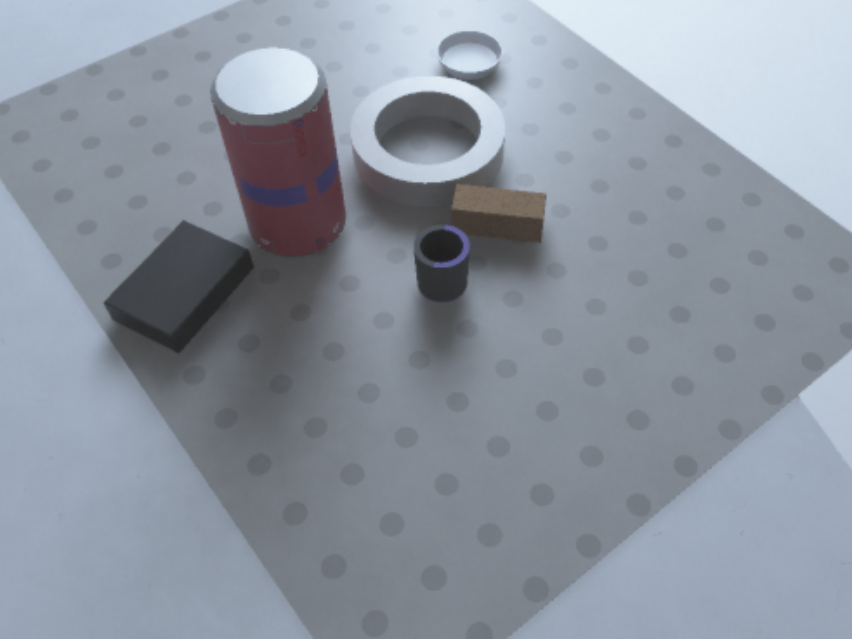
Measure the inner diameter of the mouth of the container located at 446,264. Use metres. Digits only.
0.027
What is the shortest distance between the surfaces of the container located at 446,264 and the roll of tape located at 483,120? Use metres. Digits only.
0.050
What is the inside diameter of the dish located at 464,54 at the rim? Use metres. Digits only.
0.050
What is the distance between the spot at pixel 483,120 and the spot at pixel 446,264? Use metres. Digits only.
0.145
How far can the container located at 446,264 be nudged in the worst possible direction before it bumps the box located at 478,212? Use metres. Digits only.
0.025
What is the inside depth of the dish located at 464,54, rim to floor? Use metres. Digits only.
0.009
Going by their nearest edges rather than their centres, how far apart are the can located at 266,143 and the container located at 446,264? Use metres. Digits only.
0.061
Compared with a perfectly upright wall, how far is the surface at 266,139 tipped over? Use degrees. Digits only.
0
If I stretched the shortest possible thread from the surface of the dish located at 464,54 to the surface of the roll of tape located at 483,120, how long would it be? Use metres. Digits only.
0.024
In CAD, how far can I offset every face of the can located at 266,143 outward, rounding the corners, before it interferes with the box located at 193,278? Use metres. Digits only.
0.014
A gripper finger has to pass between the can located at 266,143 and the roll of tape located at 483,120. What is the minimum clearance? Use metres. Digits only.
0.024
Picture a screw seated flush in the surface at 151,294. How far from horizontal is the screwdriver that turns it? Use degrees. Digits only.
90
